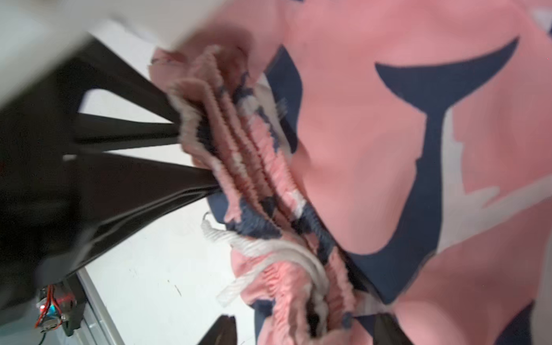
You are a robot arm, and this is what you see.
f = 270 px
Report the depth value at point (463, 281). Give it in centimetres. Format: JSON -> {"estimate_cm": 9.9}
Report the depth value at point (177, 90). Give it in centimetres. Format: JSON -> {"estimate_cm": 13.8}
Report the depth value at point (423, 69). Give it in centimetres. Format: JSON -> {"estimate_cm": 10.4}
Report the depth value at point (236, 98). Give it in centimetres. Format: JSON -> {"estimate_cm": 14.6}
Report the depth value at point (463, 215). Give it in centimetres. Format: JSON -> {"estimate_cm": 9.9}
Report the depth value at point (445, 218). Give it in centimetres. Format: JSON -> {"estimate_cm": 10.3}
